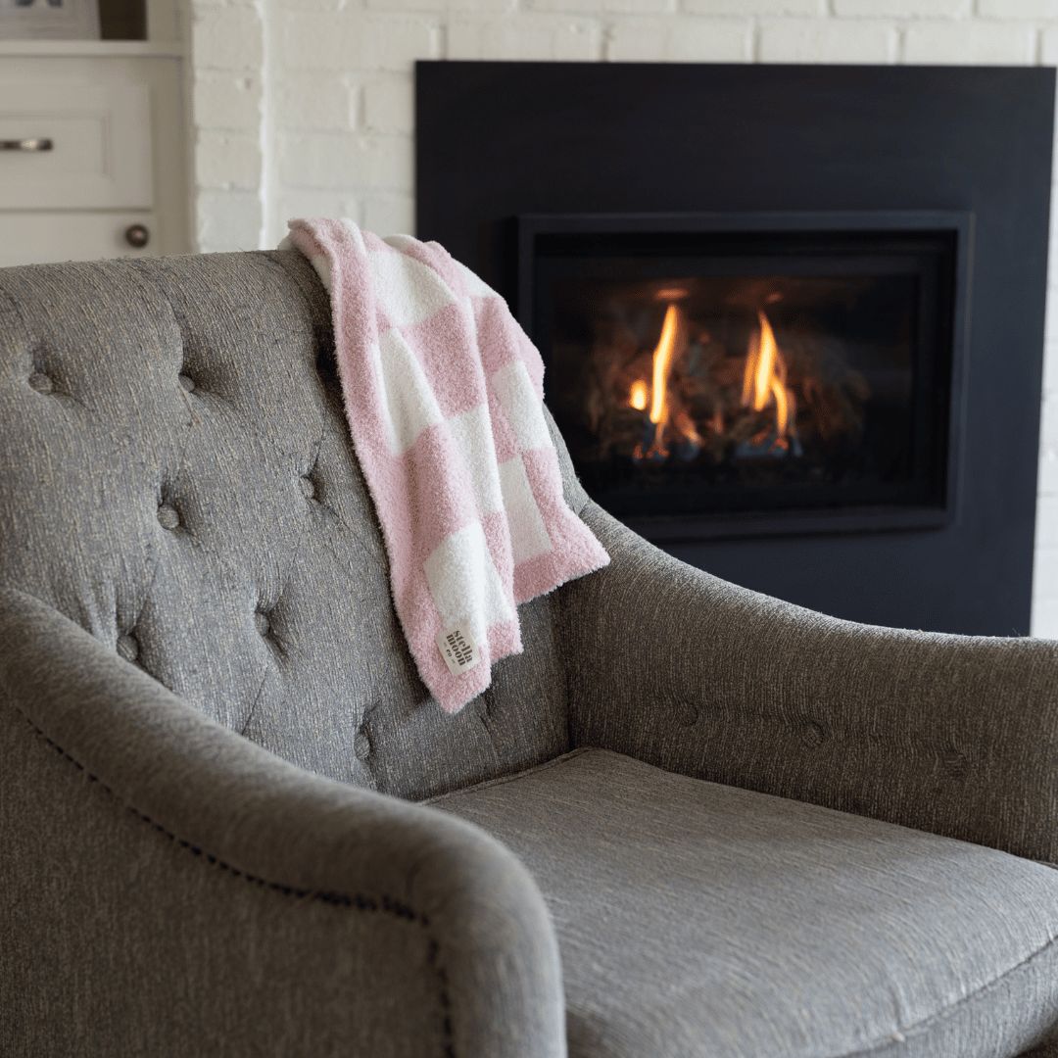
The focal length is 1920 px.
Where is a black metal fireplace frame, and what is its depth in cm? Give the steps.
Location: (808, 232)
Endpoints: (519, 216), (957, 441)
Apparent span = √((957 − 519)² + (441 − 216)²) = 492 px
Actual span ≈ 78.4 cm
Depth = focal length × actual span ÷ apparent span = 1920 × 78.4 ÷ 492 = 306.0 cm
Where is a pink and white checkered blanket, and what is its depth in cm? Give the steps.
Location: (446, 448)
Endpoints: (386, 240), (504, 655)
Apparent span = √((504 − 386)² + (655 − 240)²) = 431 px
Actual span ≈ 47.1 cm
Depth = focal length × actual span ÷ apparent span = 1920 × 47.1 ÷ 431 = 209.8 cm
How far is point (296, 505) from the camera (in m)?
2.026
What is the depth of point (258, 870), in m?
1.632
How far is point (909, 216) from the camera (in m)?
3.040
